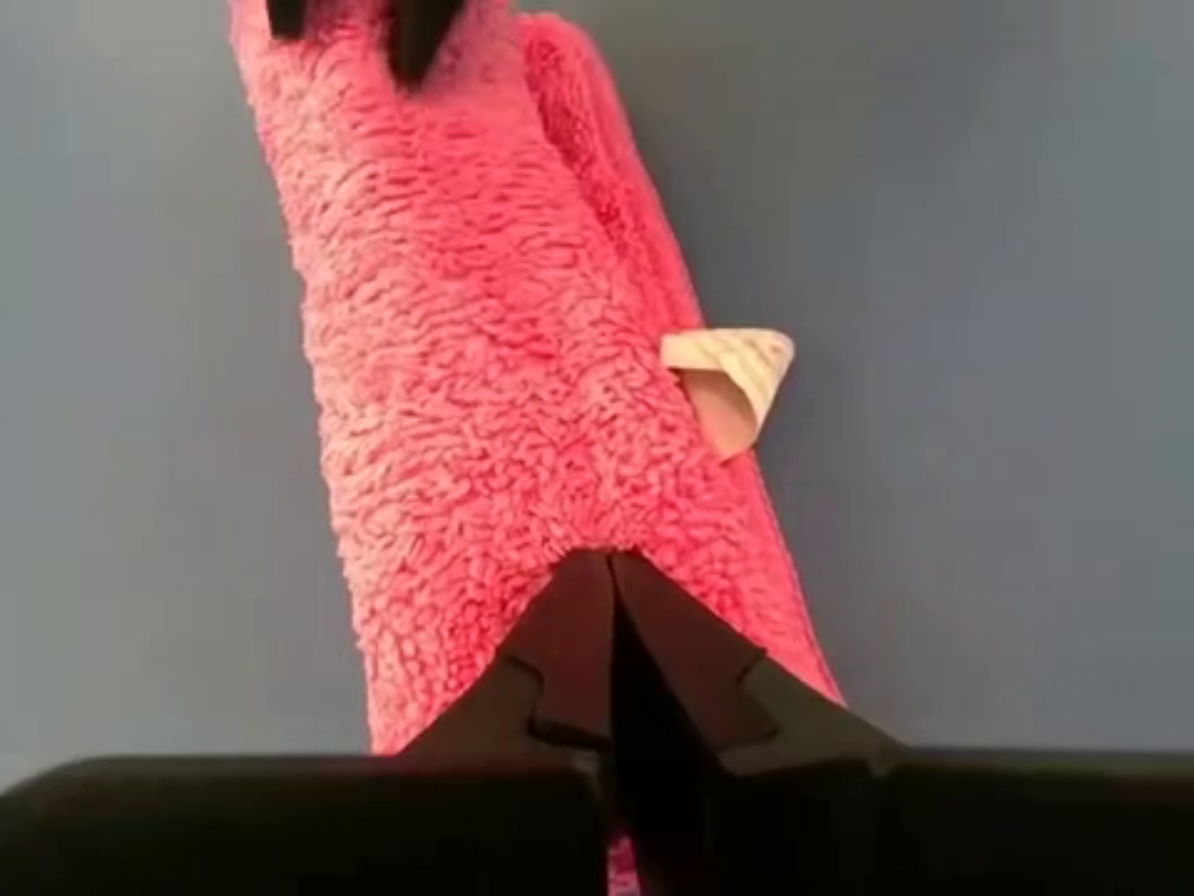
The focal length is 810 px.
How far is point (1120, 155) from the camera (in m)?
0.115
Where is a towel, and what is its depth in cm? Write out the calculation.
Pixel: (486, 257)
Edge pixels: (316, 393), (699, 316)
Size in the image = √((699 − 316)² + (393 − 316)²) = 391 px
True size ≈ 5.8 cm
Depth = focal length × true size / size in the image = 810 × 5.8 / 391 = 12.0 cm
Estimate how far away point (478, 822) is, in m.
0.034
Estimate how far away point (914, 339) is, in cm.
11.5
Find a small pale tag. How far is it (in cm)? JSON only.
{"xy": [730, 362], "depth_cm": 11.2}
